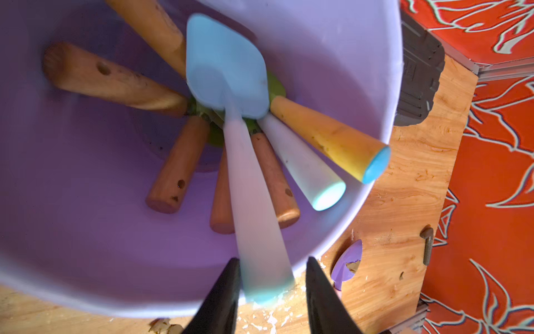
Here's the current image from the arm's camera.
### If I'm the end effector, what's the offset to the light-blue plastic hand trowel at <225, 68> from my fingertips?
left by 30 mm, up by 83 mm, forward by 76 mm

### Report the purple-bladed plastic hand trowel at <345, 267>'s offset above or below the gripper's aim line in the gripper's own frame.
down by 290 mm

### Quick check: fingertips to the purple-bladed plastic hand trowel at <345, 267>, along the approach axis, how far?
206 mm

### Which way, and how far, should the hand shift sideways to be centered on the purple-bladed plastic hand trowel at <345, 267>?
right by 166 mm

